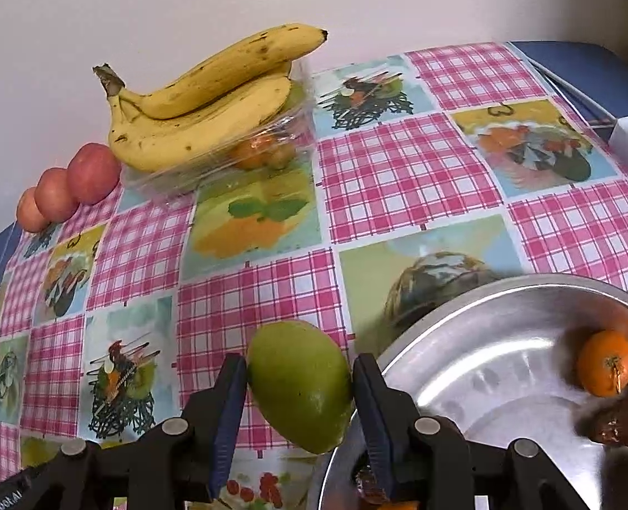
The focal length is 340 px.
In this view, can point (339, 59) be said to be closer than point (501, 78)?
No

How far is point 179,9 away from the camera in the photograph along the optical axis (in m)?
0.282

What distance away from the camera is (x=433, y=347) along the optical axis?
0.162m

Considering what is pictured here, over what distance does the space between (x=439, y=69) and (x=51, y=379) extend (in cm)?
52.1

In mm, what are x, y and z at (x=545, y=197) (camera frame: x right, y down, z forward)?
(162, -42, 197)

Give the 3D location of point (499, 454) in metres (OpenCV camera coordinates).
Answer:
(0.051, 0.052, 0.070)

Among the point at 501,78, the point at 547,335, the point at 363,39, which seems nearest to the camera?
the point at 547,335

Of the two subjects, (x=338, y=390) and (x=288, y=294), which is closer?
(x=338, y=390)

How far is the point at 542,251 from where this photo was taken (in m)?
0.184

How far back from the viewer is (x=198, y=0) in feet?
0.911

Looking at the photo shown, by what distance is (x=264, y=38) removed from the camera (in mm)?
239

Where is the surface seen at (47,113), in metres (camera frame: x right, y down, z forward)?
(-0.375, -0.212, 0.345)

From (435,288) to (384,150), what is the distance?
12.9 centimetres

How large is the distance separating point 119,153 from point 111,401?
0.709 feet

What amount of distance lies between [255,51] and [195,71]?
5.5 cm

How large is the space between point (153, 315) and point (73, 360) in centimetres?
11.6

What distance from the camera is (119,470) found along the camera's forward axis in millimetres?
61

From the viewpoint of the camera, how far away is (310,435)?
0.110 metres

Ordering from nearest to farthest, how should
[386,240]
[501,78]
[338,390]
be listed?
[338,390]
[386,240]
[501,78]

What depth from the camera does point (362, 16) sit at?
1.010 ft

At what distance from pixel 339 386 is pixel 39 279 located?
43.3 cm

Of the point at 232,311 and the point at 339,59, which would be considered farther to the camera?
the point at 339,59

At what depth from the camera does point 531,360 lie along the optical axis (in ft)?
0.522
